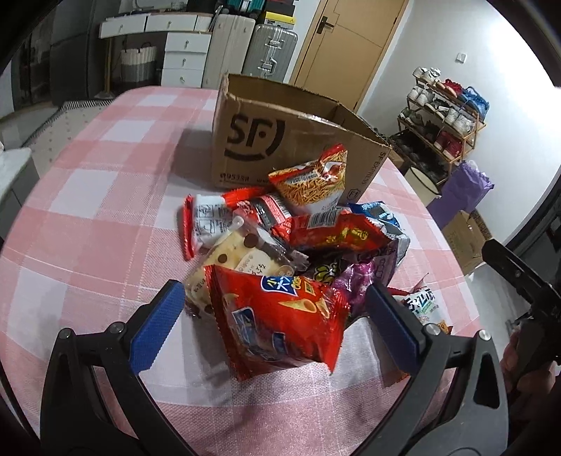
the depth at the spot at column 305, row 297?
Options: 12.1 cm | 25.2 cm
12.1 cm

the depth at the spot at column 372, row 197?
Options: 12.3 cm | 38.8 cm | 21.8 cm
38.8 cm

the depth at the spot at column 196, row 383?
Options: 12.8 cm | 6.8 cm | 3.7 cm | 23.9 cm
12.8 cm

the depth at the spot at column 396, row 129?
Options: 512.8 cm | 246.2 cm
246.2 cm

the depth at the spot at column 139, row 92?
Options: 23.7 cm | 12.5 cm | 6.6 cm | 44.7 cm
44.7 cm

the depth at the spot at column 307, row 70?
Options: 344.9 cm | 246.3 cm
246.3 cm

